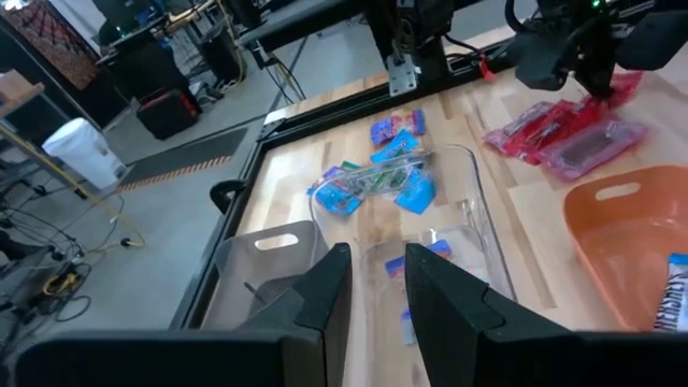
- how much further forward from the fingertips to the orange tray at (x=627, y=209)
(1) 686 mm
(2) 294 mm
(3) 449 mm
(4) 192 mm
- 4
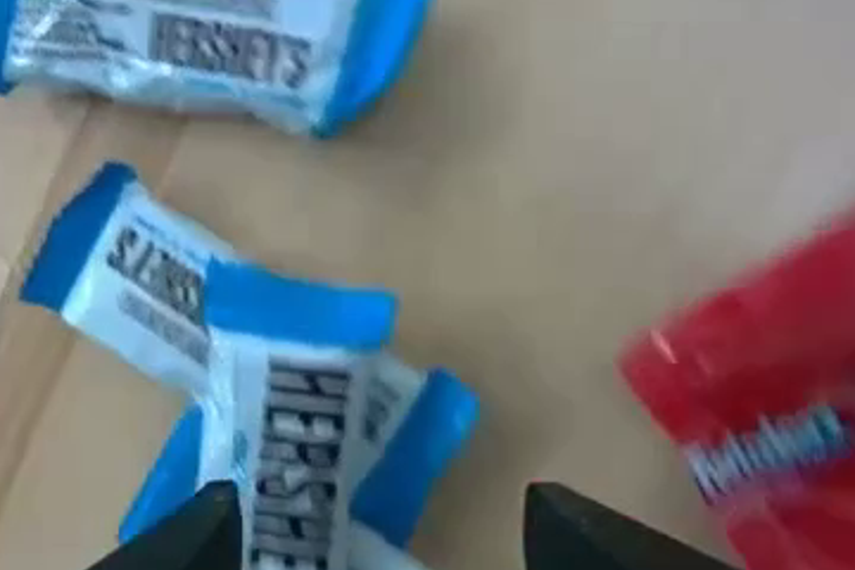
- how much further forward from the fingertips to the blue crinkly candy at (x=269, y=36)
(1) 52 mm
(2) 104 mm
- 1
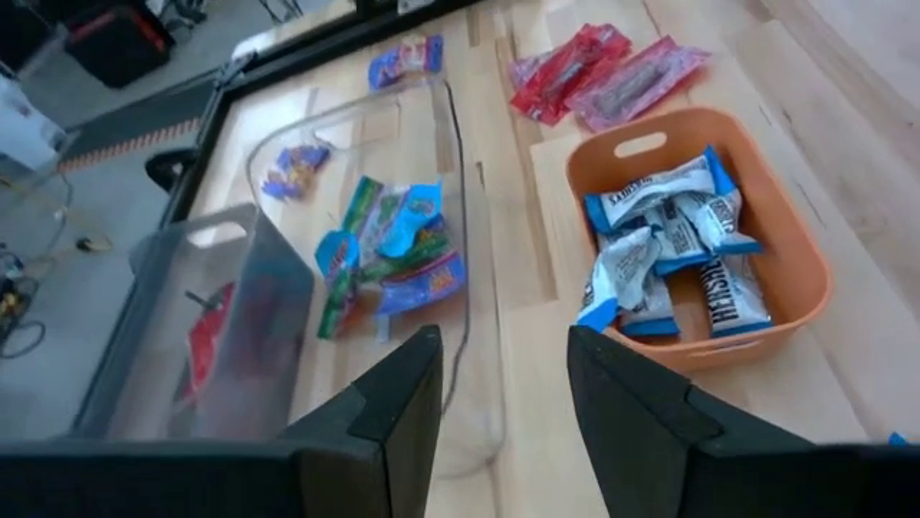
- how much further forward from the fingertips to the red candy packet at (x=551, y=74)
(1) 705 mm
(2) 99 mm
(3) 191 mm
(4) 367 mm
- 4
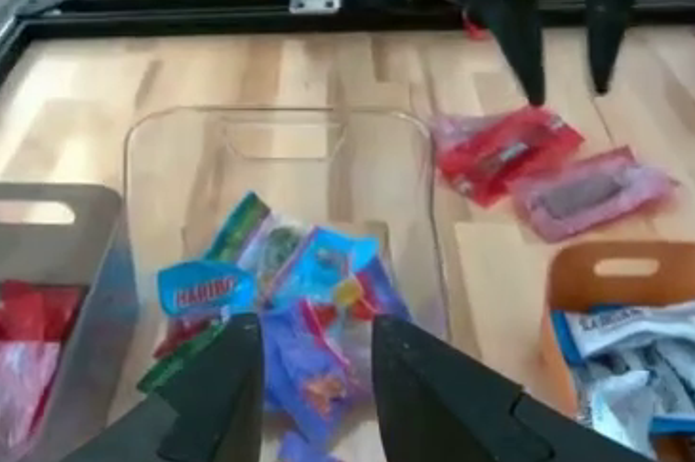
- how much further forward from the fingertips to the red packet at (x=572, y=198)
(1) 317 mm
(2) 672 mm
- 1
